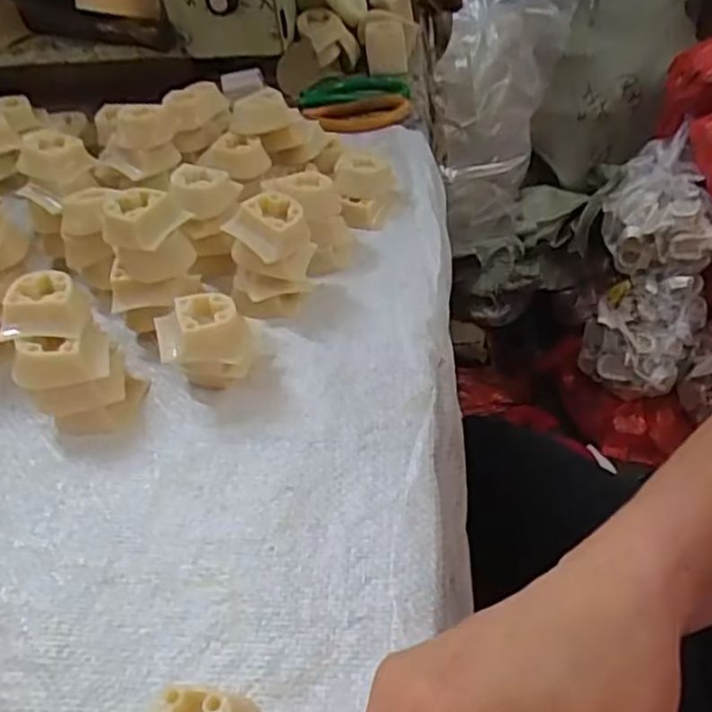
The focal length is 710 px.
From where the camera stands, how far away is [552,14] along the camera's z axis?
4.160ft

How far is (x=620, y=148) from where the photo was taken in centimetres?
131.1

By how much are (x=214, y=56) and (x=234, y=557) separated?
1.718 feet

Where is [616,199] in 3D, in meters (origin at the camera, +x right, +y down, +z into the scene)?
(0.446, -0.266, 1.207)

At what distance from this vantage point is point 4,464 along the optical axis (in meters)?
0.371

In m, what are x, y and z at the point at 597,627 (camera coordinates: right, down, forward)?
(0.062, 0.070, 0.177)

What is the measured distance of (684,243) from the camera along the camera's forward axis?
111.5 cm

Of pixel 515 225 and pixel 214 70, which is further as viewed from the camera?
pixel 515 225

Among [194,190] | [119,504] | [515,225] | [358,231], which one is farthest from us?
[515,225]

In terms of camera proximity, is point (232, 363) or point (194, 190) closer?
point (232, 363)

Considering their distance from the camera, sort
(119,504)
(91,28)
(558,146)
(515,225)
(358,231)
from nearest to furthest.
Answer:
(119,504), (358,231), (91,28), (515,225), (558,146)

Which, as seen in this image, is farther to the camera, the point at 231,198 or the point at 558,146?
the point at 558,146

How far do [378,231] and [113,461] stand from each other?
0.779 ft

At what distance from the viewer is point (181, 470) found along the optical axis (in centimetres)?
35.4

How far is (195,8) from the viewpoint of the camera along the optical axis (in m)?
0.649

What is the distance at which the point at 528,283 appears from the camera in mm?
1280

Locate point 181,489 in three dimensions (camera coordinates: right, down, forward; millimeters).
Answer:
(-83, 65, 345)

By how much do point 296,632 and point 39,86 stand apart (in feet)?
2.148

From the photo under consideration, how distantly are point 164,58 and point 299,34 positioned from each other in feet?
0.428

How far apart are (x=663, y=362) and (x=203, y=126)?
89.2 cm

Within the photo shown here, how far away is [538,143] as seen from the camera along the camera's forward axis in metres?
1.281

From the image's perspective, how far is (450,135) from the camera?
41.55 inches

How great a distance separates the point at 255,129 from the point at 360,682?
15.91 inches
